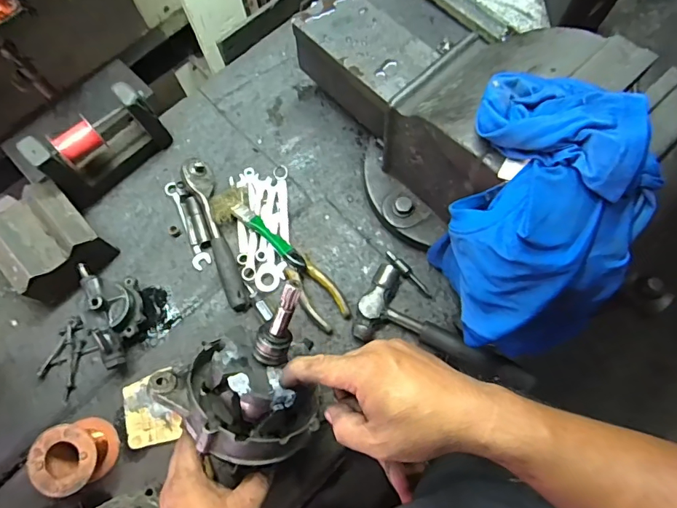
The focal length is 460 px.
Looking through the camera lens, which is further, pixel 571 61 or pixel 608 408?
pixel 608 408

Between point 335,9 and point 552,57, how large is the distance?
31.1 cm

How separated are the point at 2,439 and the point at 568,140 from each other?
76.9 centimetres

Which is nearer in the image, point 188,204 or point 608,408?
point 188,204

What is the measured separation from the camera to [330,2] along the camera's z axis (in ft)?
2.095

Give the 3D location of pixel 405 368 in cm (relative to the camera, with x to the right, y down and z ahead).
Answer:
(5.3, 9.0, 35.8)

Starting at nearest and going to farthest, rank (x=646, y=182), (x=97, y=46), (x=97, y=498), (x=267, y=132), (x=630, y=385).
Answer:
(x=646, y=182) → (x=97, y=498) → (x=267, y=132) → (x=630, y=385) → (x=97, y=46)

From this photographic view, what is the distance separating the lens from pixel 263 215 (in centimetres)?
70.2

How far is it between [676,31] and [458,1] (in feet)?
1.189

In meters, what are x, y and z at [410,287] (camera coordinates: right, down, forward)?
(0.104, 0.048, 0.664)

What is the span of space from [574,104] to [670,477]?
0.967ft

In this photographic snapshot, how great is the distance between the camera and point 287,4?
0.789m

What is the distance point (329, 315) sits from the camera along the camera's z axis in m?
0.662

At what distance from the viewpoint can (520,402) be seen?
1.164ft

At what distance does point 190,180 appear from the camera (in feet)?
2.278

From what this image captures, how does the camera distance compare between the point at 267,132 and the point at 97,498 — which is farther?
the point at 267,132

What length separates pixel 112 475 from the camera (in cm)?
61.2

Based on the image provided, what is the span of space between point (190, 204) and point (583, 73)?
542 millimetres

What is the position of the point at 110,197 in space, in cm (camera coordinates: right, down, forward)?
(-36.5, -9.0, 73.0)

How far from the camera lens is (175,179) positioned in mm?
739

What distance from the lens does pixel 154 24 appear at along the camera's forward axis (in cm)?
111.9

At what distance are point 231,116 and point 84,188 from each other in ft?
0.853

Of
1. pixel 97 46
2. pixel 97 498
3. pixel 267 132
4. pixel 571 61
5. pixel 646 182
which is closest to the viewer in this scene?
pixel 646 182
